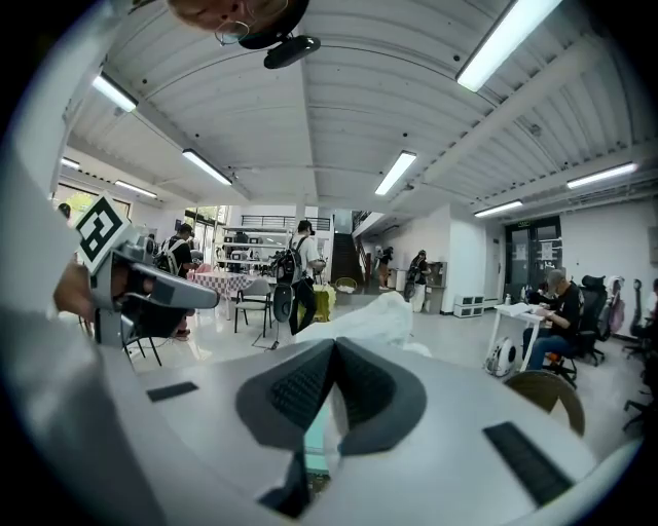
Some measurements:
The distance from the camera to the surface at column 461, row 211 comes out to 3.16 m.
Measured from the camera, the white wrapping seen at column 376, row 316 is 0.12 m away.
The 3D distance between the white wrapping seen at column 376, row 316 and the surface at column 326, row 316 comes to 2.50 m.
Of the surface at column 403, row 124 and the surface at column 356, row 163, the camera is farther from the surface at column 356, row 163.
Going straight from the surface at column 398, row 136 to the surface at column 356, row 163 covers 0.90 m.
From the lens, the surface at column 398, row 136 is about 1.69 m away.
